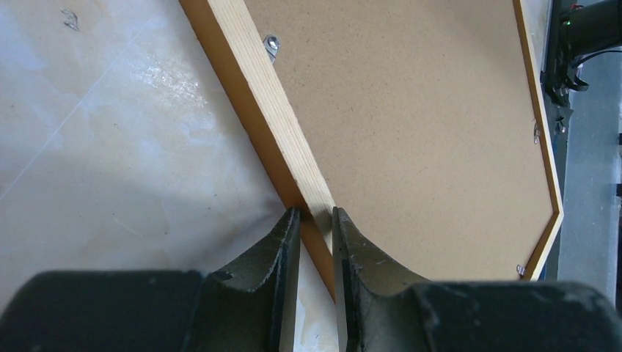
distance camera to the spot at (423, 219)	9 in
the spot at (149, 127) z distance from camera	5 in
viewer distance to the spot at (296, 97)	6 in
